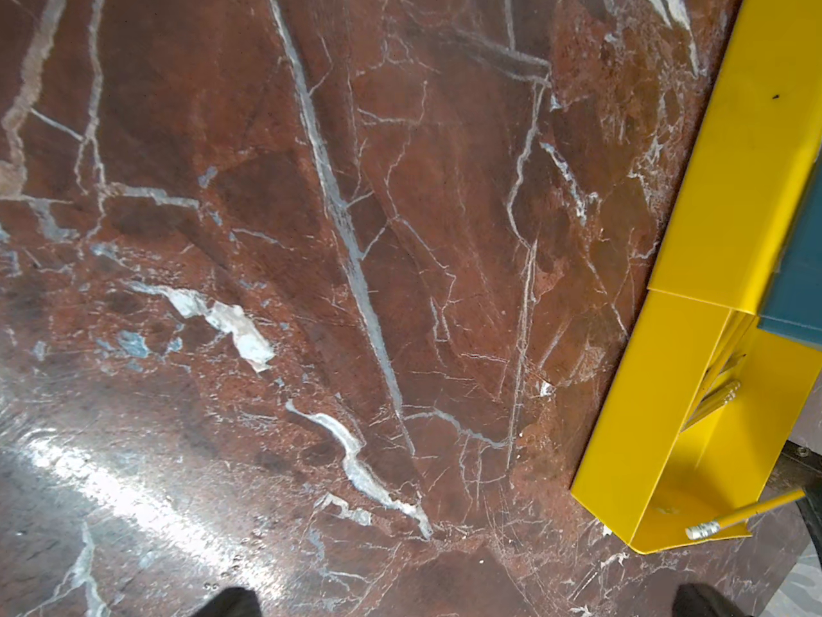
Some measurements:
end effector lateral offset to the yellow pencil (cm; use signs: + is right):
19.2
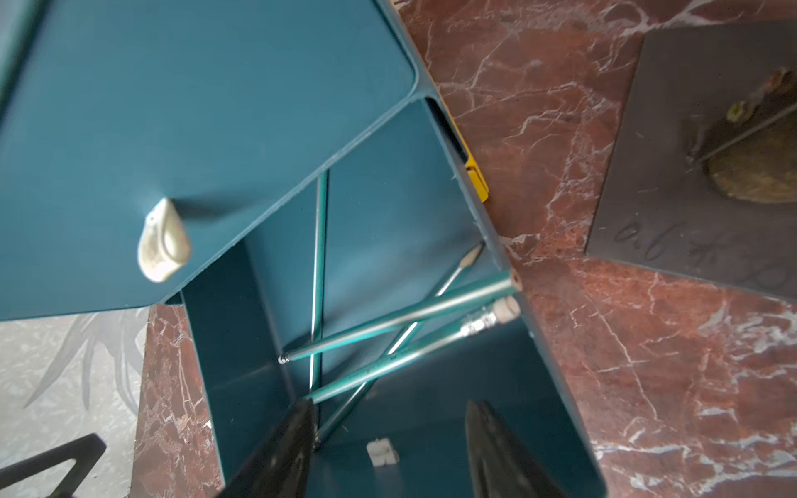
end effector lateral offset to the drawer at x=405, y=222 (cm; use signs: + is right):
0.8
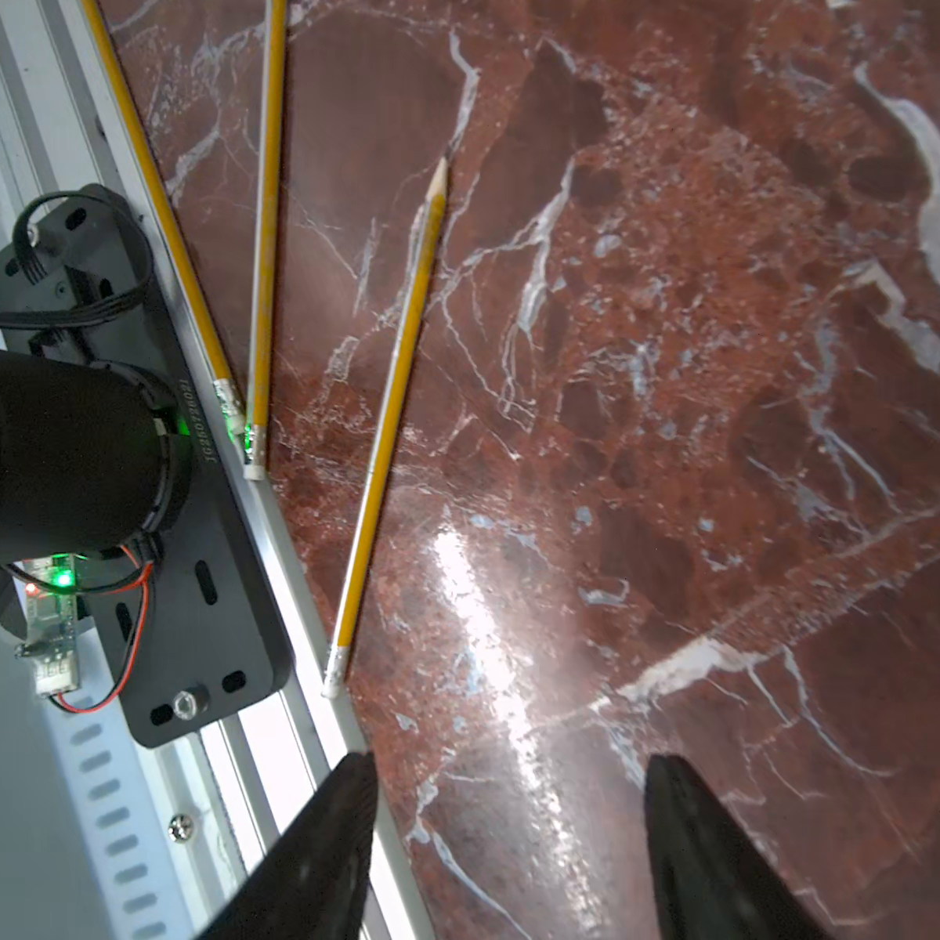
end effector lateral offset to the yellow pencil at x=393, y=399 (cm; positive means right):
-4.2
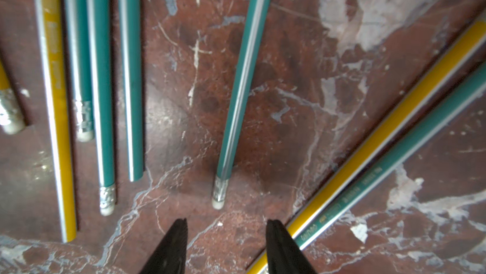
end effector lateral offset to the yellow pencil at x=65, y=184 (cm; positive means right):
-8.4
